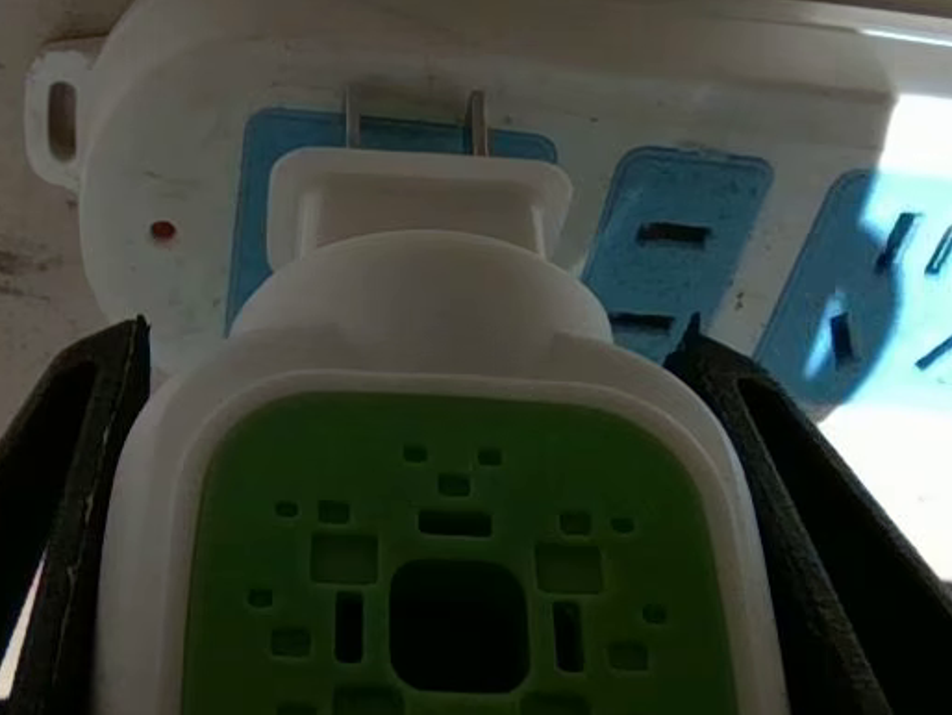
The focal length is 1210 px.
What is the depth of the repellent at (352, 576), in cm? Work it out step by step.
Real span ≈ 4.8 cm
Edge pixels: (100, 576), (765, 576)
Span in the image = 765 − 100 = 665 px
Depth = focal length × real span ÷ span in the image = 1210 × 4.8 ÷ 665 = 8.7 cm
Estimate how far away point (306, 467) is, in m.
0.087
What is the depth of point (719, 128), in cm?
14.0
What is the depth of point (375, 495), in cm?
8.6
